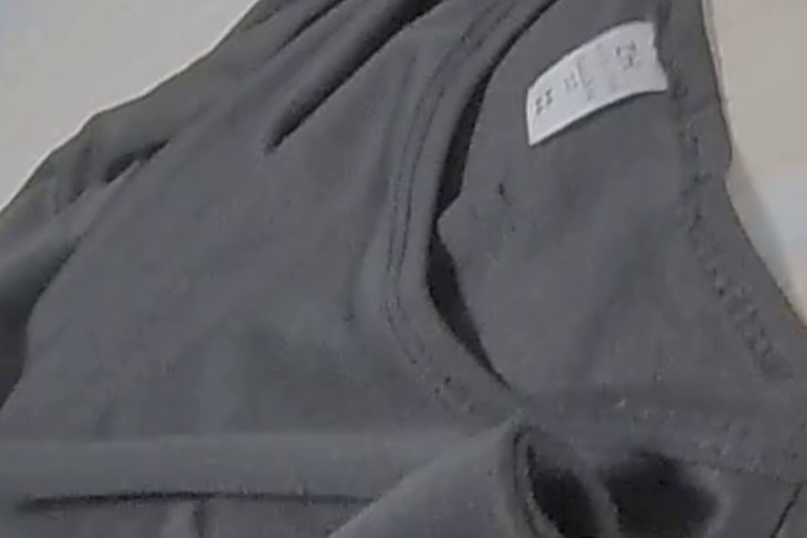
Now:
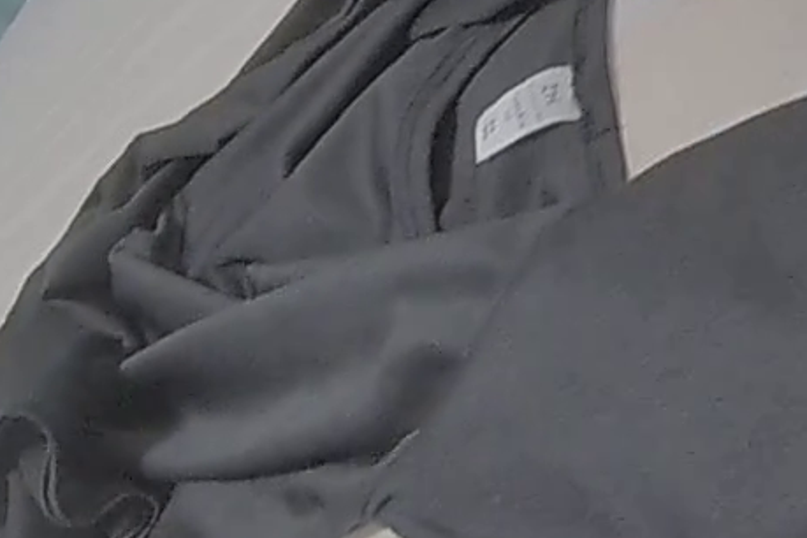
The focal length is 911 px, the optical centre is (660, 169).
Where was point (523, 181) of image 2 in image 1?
[588, 168]
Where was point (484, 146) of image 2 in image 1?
[538, 124]
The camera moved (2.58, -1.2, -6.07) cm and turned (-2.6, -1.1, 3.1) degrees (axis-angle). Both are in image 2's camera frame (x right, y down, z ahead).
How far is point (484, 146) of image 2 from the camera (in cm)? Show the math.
Match in image 1: (538, 124)
Lens distortion: small
Without the rotation = (538, 124) rotated by (2.6, 1.1, -3.1) degrees = (552, 89)
Parallax in x = 552 - 484 = 68 px
Pixels from centre = 552 - 660 = -108 px
Depth = (focal length · move right - pixels from centre · move ahead) / parallax = (911 · 2.58 - (-108) · (-6.07)) / 68 = (2350.38 - 655.56) / 68 = 1694.82 / 68 = 24.9 cm
